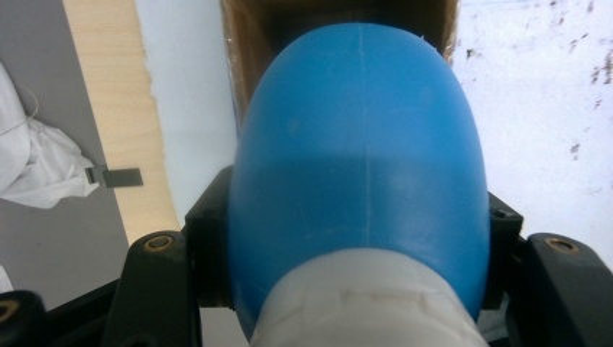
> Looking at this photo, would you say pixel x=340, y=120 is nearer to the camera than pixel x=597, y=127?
yes
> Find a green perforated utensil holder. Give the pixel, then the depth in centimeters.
not found
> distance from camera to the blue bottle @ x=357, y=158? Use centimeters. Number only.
6.4
